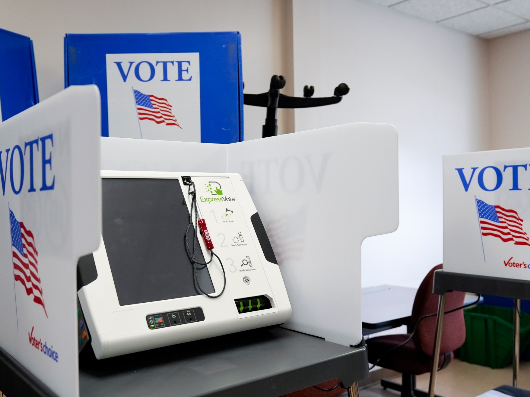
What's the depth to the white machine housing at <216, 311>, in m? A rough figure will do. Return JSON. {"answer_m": 1.28}
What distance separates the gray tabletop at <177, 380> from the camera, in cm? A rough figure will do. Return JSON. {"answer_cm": 110}
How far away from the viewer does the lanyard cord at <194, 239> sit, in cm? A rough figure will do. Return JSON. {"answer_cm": 136}
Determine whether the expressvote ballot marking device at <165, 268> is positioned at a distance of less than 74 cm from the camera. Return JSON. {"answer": false}
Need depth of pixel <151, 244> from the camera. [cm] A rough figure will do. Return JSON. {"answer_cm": 130}
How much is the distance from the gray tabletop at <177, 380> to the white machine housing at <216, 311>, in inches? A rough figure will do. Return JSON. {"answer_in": 8}
